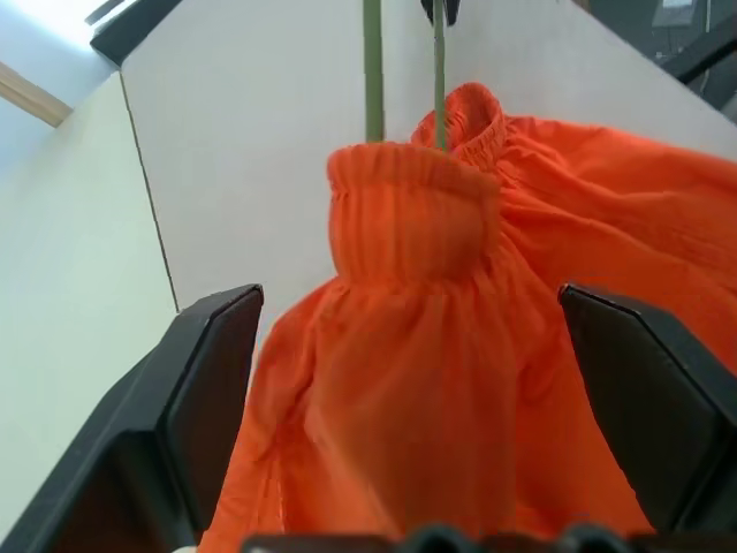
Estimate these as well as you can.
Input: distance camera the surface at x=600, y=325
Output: 8.9 cm
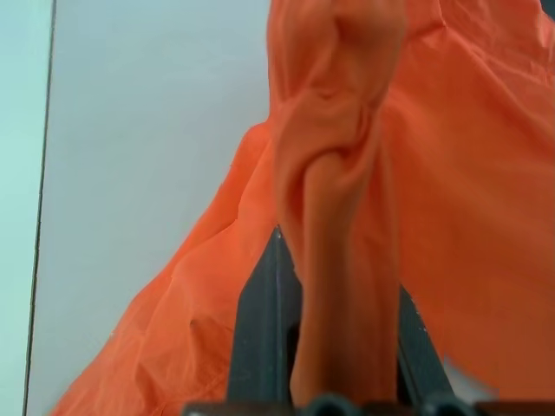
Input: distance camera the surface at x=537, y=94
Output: 18.7 cm
